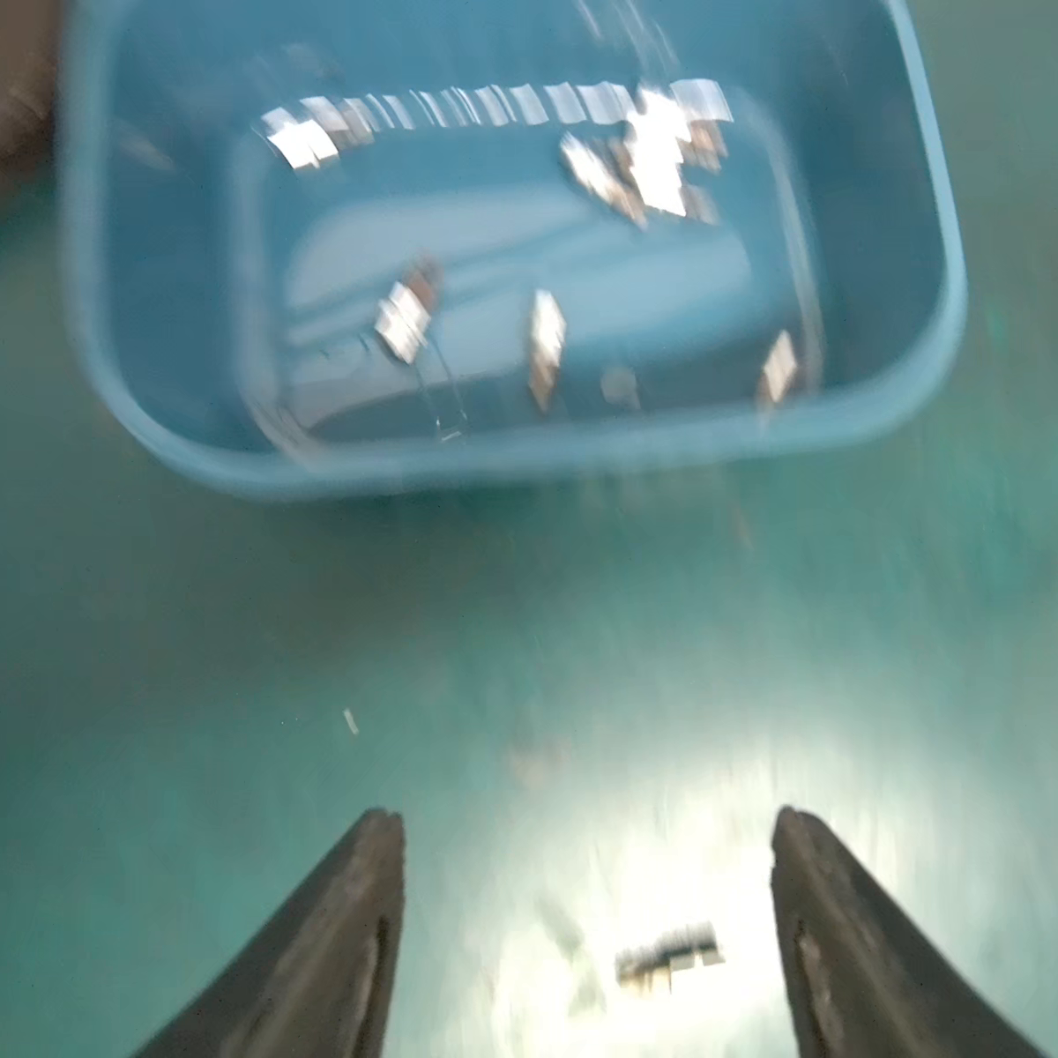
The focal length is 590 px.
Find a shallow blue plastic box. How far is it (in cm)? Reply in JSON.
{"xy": [232, 258], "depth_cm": 20.5}
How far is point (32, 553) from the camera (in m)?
0.196
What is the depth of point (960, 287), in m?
0.169
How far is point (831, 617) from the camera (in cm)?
21.8
